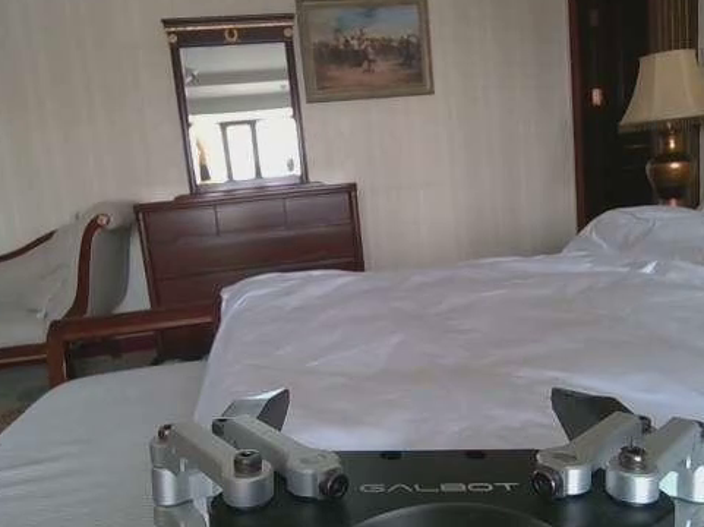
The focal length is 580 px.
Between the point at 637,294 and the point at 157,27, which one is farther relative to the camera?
the point at 157,27

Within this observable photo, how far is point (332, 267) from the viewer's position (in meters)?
3.201

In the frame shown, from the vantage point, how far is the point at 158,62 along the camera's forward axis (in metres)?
3.389

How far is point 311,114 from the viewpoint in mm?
3542

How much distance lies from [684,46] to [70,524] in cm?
304.2

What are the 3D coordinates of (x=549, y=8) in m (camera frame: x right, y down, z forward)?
(1.283, -1.660, 3.674)

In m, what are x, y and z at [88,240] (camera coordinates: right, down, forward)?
(-1.213, -0.105, 2.750)

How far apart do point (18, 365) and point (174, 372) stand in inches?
68.17

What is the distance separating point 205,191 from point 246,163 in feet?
0.952

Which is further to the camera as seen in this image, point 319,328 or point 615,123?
point 615,123

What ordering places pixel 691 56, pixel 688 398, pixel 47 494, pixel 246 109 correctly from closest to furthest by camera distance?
pixel 688 398
pixel 47 494
pixel 691 56
pixel 246 109

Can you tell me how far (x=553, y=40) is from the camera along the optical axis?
12.153 ft

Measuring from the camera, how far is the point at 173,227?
10.034 ft

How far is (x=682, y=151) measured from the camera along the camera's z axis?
249.3 centimetres

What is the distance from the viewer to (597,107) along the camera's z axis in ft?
11.837

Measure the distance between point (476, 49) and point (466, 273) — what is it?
2.586m

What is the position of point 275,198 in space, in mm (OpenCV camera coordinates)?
(-401, -347, 3124)

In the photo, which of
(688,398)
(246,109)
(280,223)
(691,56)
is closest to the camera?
(688,398)

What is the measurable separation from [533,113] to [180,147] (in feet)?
7.329

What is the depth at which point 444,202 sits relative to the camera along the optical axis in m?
3.734

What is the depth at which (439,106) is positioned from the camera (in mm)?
3653

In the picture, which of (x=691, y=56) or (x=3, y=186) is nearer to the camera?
(x=691, y=56)

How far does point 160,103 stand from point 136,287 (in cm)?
107.5
